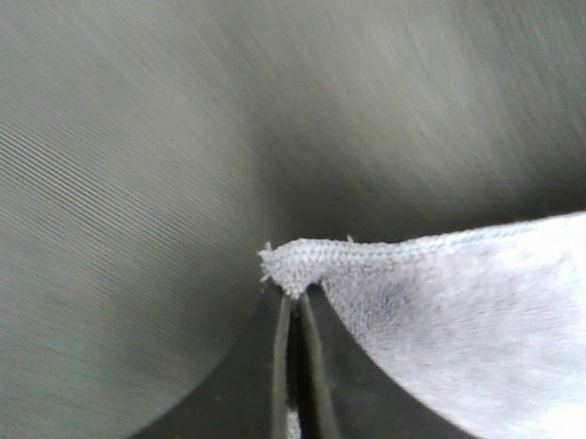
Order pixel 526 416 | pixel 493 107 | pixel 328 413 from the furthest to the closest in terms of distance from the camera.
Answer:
pixel 493 107
pixel 526 416
pixel 328 413

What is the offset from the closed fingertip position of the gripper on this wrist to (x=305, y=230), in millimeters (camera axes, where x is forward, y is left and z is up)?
(81, -6, 18)

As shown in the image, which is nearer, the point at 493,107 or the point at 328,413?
the point at 328,413

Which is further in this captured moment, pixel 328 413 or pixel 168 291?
pixel 168 291

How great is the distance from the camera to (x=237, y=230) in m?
0.201

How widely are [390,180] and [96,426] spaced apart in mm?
165

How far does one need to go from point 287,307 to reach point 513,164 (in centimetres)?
15.8

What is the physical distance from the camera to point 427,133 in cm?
21.5

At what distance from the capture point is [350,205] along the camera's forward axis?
0.678ft

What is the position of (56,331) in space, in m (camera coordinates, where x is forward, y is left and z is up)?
(0.192, 0.099, -0.056)

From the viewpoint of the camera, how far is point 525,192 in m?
0.210

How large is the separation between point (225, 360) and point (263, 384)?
0.036ft

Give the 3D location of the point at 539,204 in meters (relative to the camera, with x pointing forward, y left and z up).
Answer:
(0.209, -0.114, -0.002)

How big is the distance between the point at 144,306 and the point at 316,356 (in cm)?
13.3

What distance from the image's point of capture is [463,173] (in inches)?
8.33

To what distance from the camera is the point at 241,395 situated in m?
0.070

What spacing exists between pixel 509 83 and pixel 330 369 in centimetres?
19.3

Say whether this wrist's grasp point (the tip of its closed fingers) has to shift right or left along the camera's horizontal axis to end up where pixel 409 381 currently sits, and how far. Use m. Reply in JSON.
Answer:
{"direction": "right", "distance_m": 0.046}

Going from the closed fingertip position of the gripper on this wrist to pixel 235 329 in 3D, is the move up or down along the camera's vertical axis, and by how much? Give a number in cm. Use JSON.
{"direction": "down", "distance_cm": 2.5}

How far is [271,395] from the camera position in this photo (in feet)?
0.229

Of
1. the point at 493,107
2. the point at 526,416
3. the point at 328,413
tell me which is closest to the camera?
the point at 328,413

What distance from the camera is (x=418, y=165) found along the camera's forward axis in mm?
212

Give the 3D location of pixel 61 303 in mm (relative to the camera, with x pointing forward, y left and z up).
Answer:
(192, 97, -44)

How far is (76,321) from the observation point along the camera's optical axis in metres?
0.193

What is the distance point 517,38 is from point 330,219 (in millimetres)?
130

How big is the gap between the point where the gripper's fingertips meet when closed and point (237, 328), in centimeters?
8.3

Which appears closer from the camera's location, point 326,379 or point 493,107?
point 326,379
